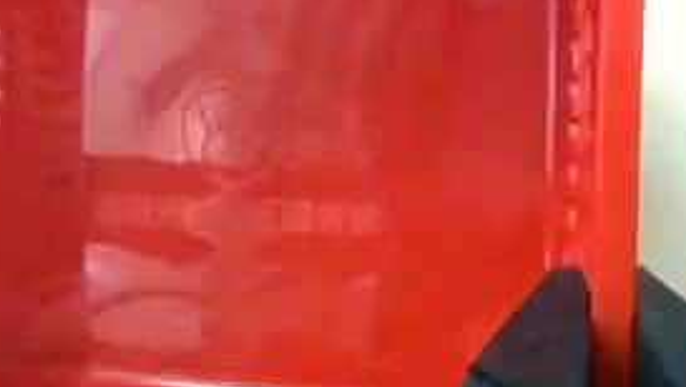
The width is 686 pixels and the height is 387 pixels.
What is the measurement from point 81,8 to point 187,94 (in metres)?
0.032

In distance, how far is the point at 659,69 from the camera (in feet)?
0.653

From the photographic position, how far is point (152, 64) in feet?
0.656

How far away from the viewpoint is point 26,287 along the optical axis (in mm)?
215

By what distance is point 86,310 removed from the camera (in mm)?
211

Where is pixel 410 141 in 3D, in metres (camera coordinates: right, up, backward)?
(0.015, 0.011, -0.181)

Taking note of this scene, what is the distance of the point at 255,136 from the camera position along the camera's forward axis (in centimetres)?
19.4

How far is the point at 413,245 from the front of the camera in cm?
18.3

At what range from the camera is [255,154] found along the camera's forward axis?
0.636 feet

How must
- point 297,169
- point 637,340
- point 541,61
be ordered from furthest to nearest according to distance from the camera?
point 297,169, point 541,61, point 637,340

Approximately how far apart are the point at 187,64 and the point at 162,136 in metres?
0.018

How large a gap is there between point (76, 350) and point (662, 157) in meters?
0.152

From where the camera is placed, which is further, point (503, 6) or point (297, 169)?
point (297, 169)

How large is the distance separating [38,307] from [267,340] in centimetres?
5.7

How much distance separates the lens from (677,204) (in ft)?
0.667

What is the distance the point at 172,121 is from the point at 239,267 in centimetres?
3.7

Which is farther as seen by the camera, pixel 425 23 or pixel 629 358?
pixel 425 23

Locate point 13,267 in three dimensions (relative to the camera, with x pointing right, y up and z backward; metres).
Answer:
(-0.076, -0.017, -0.216)

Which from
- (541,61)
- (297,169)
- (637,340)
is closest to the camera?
(637,340)

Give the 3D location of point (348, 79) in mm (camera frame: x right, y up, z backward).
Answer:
(2, 26, -185)

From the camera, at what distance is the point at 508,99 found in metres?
0.172

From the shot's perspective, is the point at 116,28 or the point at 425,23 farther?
the point at 116,28

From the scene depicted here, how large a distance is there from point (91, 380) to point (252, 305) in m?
0.045
